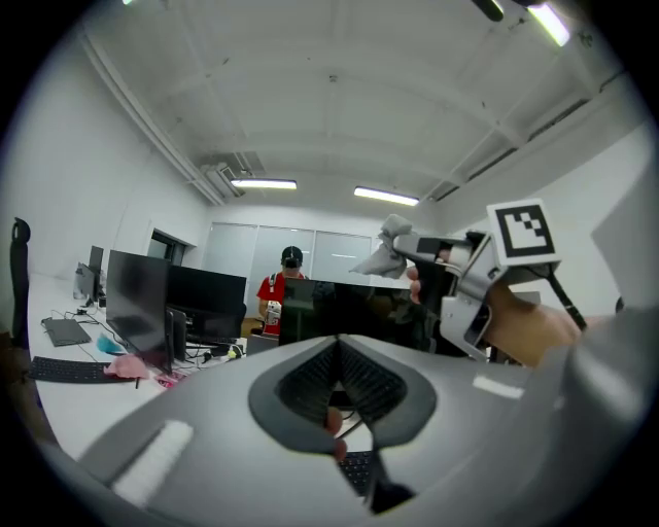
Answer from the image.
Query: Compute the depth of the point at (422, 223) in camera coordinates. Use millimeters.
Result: roughly 3289 mm
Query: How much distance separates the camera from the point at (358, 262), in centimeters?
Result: roughly 301.4 cm
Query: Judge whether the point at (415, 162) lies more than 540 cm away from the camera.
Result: no
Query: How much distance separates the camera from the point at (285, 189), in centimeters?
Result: roughly 315.6 cm
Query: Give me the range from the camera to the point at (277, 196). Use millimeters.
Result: roughly 3125 mm
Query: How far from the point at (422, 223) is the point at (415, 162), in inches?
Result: roughly 57.6 in
